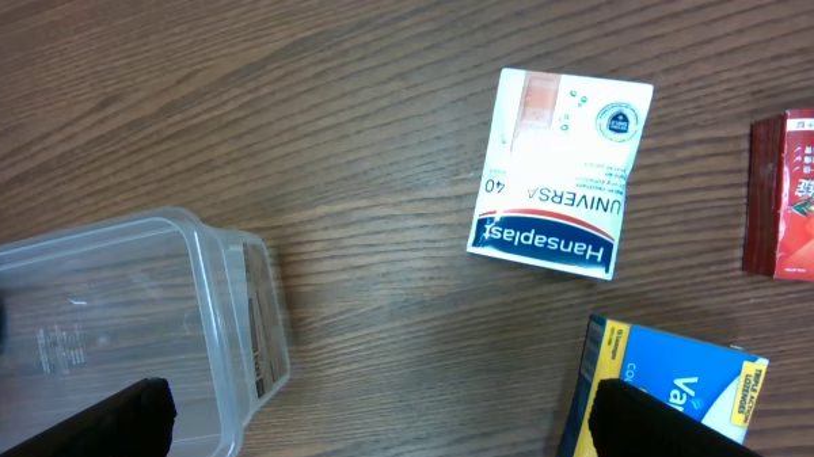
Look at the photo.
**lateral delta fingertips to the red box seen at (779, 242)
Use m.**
Estimate: 0.209 m to the right.

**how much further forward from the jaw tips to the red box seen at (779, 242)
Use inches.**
5.3 in more.

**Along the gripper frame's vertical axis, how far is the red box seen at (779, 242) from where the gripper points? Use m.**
Move 0.023 m down.

